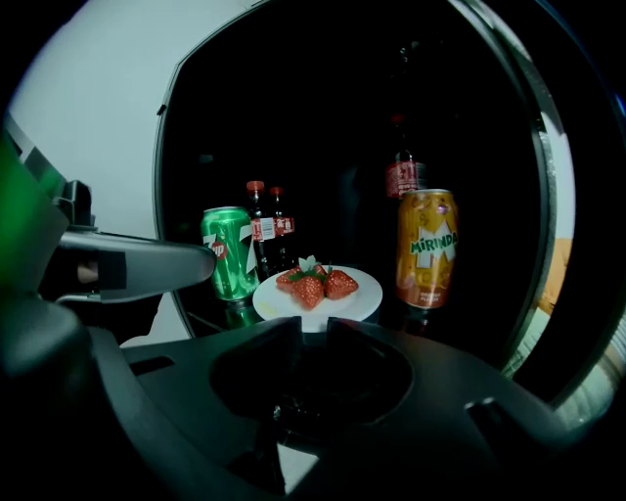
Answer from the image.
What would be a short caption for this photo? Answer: Strawberries and sodas before a gripper
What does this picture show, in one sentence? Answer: It shows a plate of strawberries with soda cans on either side and dark soda bottles behind, seen from a camera mounted by a gripper.
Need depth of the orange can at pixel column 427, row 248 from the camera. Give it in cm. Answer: 11.0 cm.
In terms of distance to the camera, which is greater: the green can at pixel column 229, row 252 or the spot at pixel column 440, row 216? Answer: The green can at pixel column 229, row 252.
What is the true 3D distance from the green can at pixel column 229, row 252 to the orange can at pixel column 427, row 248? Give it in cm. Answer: 20.0 cm.
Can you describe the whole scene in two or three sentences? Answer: A white plate of strawberries sits between a green 7UP can on the left and an orange Mirinda can on the right. Dark bottles with red caps stand behind them against a very dark background. Black gripper parts fill the bottom of the wide, fisheye-like view.
